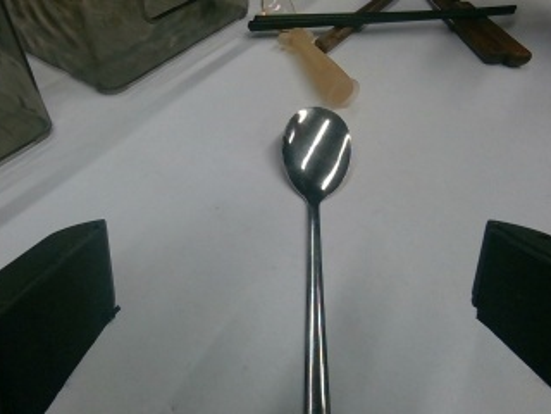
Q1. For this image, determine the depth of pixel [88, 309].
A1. around 71 millimeters

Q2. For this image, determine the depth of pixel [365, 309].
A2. around 153 millimeters

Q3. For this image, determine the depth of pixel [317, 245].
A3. around 168 millimeters

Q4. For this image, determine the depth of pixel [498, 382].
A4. around 142 millimeters

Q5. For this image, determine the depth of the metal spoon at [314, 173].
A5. around 187 millimeters

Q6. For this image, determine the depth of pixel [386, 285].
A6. around 161 millimeters

